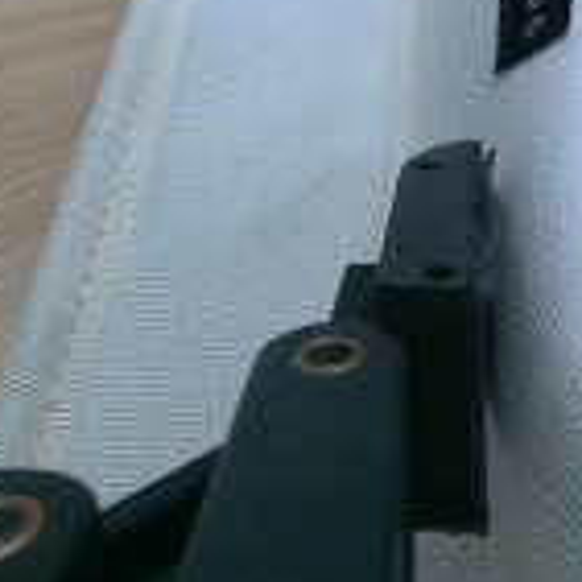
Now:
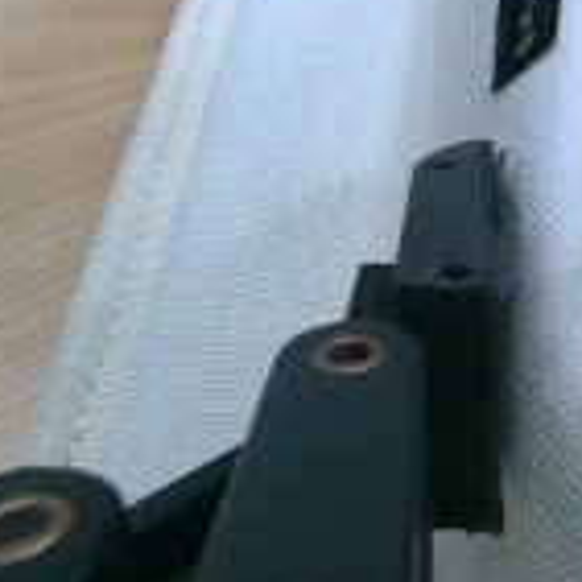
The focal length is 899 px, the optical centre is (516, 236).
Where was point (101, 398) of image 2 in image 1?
[282, 260]
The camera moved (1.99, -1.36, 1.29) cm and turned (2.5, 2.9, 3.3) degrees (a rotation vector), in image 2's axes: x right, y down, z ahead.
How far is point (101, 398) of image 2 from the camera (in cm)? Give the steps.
In image 1: (282, 260)
Lens distortion: small
With the camera's turn undone = (282, 260) rotated by (-2.5, -2.9, -3.3) degrees = (235, 315)
Shift in x = 235 - 101 = 134 px
Pixels from centre = 235 - 516 = -281 px
Depth = (focal length * move right - pixels from centre * move ahead) / shift = (899 * 1.99 - (-281) * 1.29) / 134 = (1789.01 - (-362.49)) / 134 = 2151.5 / 134 = 16.1 cm
